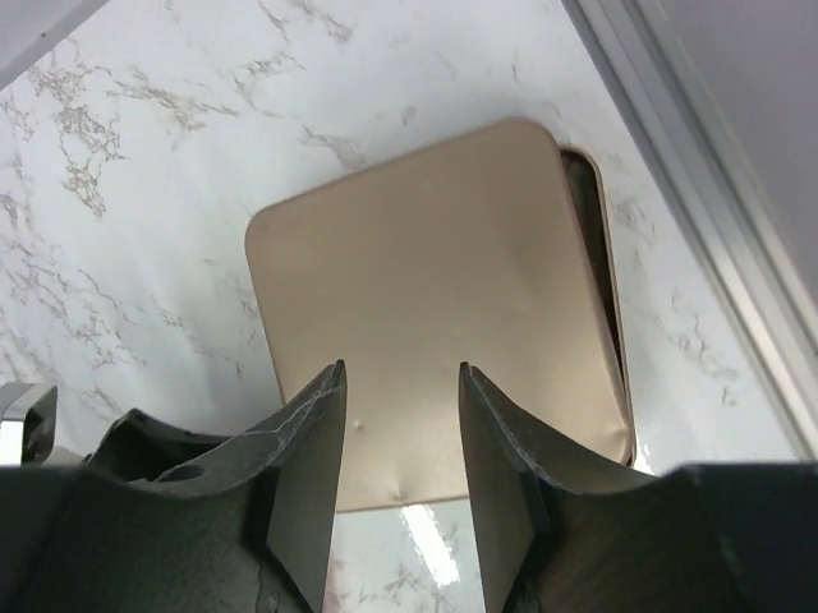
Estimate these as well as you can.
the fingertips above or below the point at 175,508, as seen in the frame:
above
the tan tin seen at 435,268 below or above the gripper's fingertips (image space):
above
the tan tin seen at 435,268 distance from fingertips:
4.7 in
